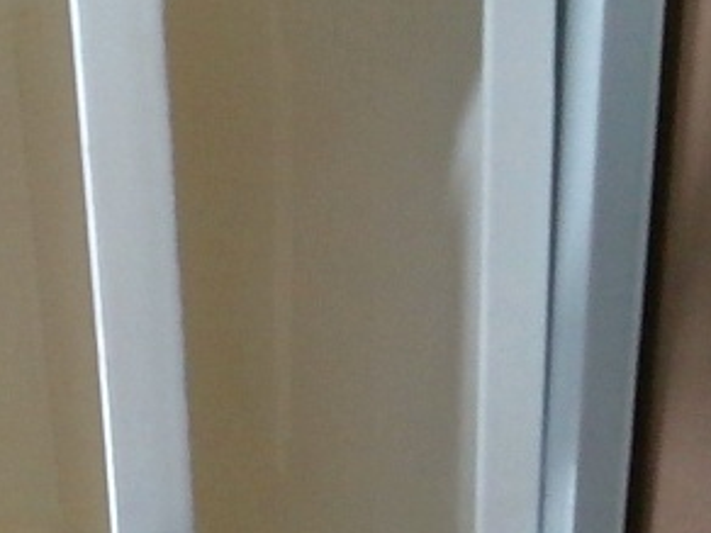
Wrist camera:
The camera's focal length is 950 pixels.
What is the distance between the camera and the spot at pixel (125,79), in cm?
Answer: 12.1
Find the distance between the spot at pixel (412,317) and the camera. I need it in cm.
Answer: 23.8
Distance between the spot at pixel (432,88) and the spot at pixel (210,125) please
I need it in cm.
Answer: 19.1
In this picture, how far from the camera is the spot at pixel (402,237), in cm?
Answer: 24.1
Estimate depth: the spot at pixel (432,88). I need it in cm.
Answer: 18.0
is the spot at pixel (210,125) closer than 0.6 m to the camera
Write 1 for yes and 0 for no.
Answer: 1
